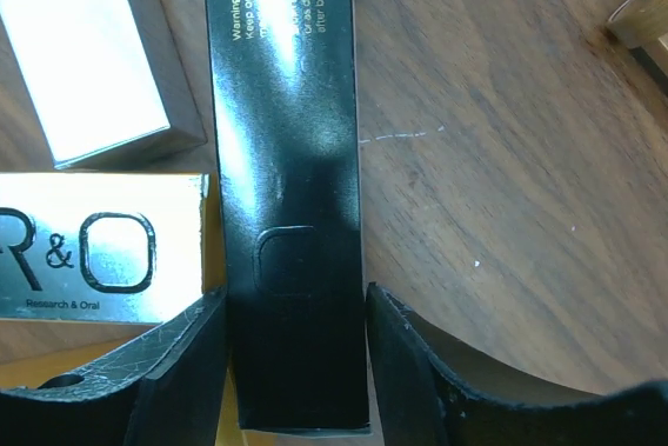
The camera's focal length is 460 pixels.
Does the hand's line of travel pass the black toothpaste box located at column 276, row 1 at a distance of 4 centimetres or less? No
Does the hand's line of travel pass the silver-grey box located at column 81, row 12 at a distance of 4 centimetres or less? No
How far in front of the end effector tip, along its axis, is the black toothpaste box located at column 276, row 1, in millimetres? Approximately 41 millimetres
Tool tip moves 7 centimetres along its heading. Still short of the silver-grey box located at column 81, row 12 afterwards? No
